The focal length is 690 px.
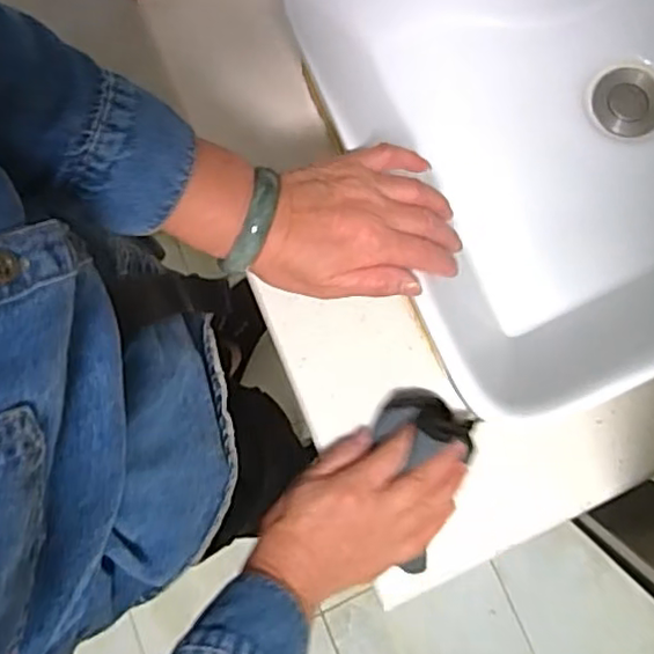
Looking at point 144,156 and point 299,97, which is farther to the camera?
point 299,97

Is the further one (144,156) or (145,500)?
(145,500)

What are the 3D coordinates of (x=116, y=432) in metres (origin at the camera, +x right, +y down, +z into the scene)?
(-0.089, 0.039, 0.325)

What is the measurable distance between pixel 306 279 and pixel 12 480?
20.8 centimetres

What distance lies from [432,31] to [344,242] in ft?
0.788

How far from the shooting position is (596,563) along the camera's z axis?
125.7 cm

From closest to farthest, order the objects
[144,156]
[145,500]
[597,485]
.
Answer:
[144,156], [145,500], [597,485]

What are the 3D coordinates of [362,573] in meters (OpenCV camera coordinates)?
(0.029, 0.163, 0.539)

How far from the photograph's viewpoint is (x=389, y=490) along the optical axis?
531 mm

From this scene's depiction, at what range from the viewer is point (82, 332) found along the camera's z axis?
33.6 cm

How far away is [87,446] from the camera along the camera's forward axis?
12.56 inches

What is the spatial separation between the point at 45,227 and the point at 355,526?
323mm

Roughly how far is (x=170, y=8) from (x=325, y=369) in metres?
0.358

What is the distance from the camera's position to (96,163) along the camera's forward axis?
353 mm

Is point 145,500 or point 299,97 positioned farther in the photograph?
point 299,97

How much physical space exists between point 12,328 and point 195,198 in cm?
14.7

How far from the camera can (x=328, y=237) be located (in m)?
0.409

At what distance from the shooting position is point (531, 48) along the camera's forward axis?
0.548 meters

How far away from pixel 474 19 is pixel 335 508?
0.394 m

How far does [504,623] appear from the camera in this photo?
1287 mm

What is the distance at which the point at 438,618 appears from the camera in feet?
4.253

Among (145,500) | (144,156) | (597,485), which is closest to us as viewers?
(144,156)

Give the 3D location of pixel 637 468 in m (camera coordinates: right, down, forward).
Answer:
(0.243, 0.101, 0.558)
